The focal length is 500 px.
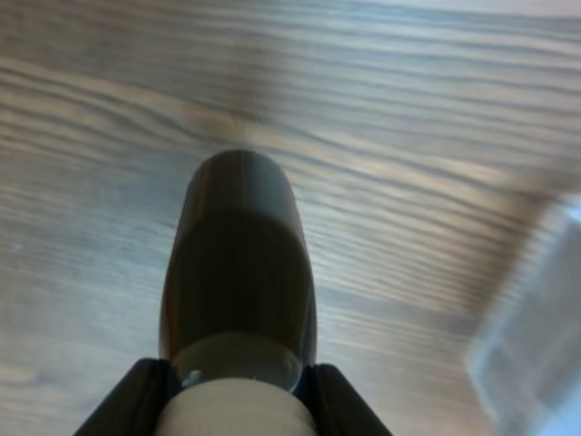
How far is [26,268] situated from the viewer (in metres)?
0.22

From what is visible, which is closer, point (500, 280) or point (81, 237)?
point (81, 237)

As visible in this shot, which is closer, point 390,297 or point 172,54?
point 172,54

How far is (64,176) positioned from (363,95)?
125mm

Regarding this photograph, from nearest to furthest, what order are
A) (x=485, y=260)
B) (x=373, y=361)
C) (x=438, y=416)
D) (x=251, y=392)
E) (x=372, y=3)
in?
(x=251, y=392)
(x=372, y=3)
(x=485, y=260)
(x=373, y=361)
(x=438, y=416)

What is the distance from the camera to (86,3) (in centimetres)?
16.9

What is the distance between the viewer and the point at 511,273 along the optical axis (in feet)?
0.78

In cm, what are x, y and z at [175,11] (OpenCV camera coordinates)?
(-4.1, -7.4, 17.3)

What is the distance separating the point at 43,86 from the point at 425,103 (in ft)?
0.48

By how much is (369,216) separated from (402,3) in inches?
3.34

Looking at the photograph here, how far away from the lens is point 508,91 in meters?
0.20

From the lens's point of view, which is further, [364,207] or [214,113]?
[364,207]

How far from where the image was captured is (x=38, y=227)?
0.21m

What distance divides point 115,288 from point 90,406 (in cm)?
8.2

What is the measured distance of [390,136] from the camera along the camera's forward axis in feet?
0.67

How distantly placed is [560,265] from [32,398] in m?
0.27

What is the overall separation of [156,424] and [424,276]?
17.7 cm

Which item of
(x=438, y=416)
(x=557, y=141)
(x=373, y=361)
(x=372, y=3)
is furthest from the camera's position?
(x=438, y=416)

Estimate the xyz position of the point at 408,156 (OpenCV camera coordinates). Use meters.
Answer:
(0.047, -0.025, 0.207)

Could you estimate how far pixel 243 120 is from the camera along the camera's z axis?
0.638 ft

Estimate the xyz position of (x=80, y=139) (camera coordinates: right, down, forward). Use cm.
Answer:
(-8.5, -3.2, 19.2)

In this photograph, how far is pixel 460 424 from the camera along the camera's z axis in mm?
285

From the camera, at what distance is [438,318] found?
24.8 centimetres
